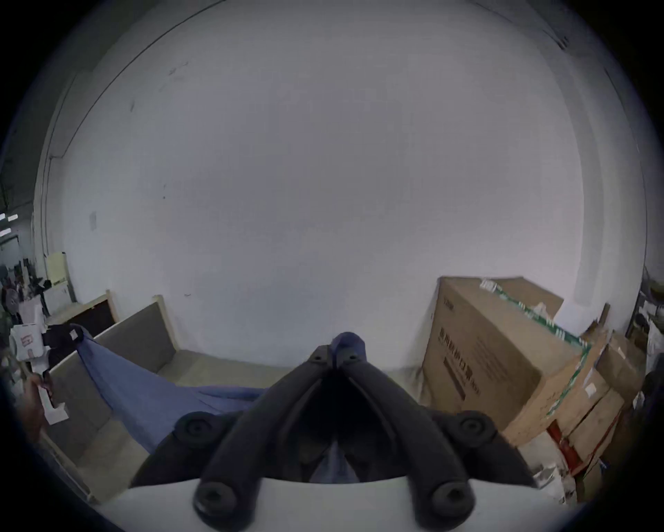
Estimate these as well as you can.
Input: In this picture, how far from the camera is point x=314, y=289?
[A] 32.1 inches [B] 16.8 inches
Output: A
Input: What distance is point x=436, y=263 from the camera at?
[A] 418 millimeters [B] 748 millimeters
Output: B
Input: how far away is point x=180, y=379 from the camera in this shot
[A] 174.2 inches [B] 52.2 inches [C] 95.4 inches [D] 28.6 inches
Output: D
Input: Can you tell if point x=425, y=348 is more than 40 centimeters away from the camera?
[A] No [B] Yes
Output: B
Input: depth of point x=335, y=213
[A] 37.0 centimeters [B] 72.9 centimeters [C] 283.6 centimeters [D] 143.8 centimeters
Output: B
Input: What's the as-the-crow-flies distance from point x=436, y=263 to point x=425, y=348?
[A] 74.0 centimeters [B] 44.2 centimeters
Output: B
